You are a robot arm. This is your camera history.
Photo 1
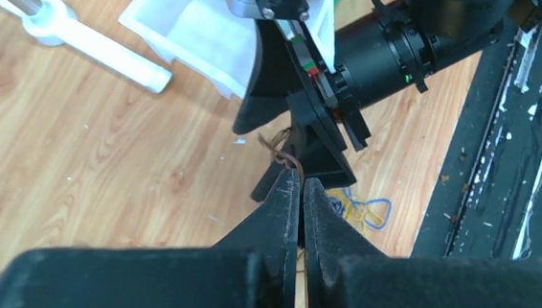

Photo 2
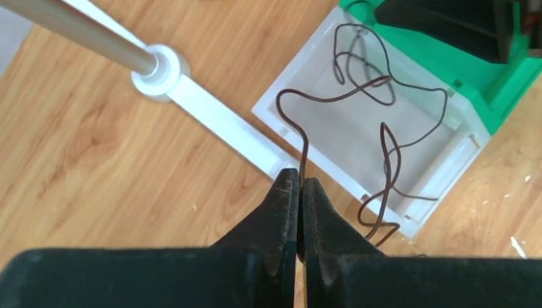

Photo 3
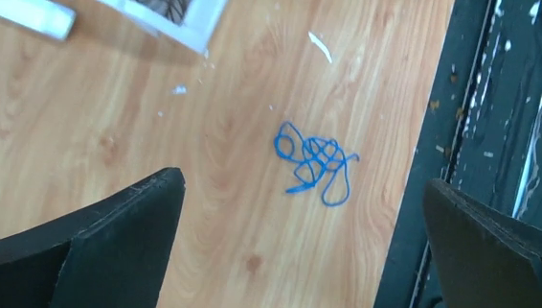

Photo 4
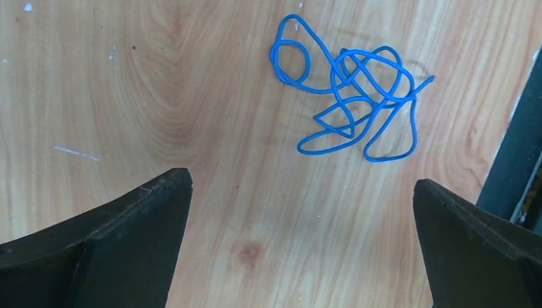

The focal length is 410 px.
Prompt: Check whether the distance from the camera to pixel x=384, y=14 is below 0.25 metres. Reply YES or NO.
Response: YES

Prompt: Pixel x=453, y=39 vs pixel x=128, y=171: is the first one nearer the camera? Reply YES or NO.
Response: YES

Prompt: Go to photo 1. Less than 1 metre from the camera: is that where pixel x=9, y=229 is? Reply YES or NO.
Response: YES

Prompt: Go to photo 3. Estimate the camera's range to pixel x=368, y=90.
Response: 0.377 metres

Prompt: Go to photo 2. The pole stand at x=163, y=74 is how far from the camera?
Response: 0.433 metres

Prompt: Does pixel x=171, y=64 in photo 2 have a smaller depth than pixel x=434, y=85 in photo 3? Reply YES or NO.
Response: NO

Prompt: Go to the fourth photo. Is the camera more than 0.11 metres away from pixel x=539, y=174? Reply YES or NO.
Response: YES

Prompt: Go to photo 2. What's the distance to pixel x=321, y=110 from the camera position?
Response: 0.426 metres

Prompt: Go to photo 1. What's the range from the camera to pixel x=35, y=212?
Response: 0.504 metres

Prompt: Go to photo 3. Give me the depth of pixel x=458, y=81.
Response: 0.374 metres

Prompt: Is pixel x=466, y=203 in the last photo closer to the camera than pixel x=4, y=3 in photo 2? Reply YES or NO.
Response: YES

